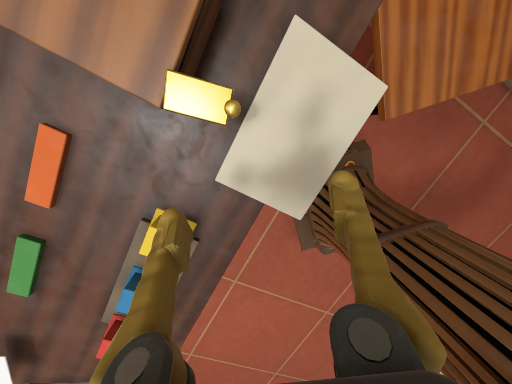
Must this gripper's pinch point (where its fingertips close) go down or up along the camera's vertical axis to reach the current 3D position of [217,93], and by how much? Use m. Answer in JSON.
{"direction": "up", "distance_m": 0.100}

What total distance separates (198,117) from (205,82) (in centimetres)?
3.0

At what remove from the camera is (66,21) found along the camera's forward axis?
0.496ft

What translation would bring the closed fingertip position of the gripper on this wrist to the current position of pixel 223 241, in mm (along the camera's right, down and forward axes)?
(-53, 71, 174)

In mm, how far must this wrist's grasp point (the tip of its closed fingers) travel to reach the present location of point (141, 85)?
153

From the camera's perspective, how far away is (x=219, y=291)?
4.316 feet

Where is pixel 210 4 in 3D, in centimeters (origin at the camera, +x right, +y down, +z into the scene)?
(-4.3, -17.8, 17.9)

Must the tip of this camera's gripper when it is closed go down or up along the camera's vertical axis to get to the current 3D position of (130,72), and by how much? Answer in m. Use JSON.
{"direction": "up", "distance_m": 0.116}

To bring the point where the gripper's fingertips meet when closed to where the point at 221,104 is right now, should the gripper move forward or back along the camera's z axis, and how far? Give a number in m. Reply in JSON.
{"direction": "forward", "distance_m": 0.040}

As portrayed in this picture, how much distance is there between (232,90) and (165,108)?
2.49 inches

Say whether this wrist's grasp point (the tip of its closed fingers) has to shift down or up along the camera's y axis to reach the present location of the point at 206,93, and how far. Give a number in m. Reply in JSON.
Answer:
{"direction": "up", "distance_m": 0.100}

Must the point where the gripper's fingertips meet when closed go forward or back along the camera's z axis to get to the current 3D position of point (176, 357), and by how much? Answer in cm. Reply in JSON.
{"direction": "back", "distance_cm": 7.5}

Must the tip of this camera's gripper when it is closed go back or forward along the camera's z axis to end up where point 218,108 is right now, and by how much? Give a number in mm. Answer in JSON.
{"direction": "forward", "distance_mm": 41}

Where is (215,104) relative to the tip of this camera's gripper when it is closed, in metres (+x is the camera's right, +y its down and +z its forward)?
(-0.037, -0.091, 0.039)

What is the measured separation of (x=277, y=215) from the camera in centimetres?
116.1

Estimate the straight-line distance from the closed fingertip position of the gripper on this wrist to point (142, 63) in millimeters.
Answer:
161

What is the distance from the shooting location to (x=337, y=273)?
1365 mm

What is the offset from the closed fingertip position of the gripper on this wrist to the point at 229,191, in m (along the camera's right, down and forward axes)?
(-0.039, -0.011, 0.146)

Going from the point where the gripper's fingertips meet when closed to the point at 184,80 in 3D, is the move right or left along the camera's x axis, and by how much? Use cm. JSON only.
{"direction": "left", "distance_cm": 6.3}

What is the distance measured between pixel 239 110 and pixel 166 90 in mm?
66
